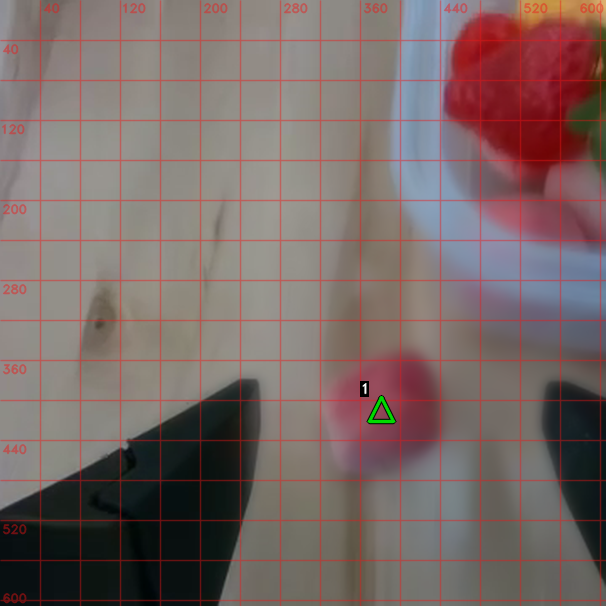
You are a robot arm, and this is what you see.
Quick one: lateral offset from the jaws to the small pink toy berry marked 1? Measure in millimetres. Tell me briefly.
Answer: 4 mm left, approximately.
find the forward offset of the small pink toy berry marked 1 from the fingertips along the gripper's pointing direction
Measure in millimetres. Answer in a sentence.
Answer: That'd be 6 mm.
